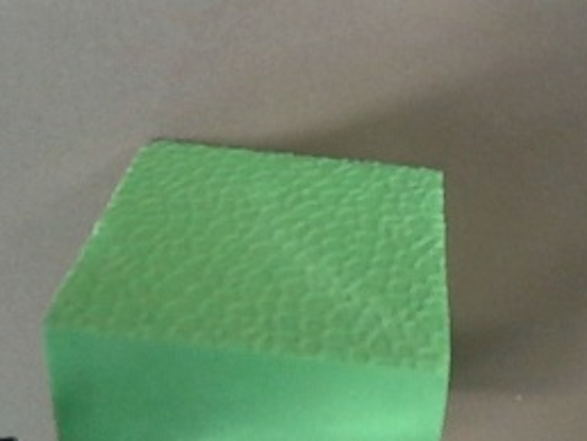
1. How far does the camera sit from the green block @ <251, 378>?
About 136 mm from the camera.
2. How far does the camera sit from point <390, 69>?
About 168 mm from the camera.
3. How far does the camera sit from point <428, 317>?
About 142 mm from the camera.
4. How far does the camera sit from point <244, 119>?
About 177 mm from the camera.
